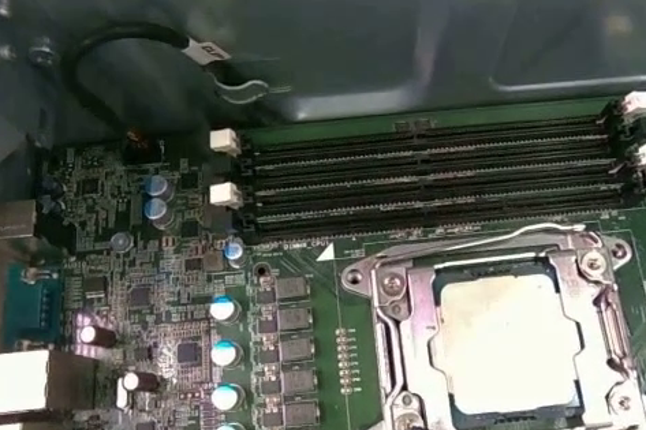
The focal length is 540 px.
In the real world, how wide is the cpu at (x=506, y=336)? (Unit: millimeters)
My estimate is 49 millimeters.
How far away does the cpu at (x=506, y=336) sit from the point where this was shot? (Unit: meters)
Looks like 0.178 meters.
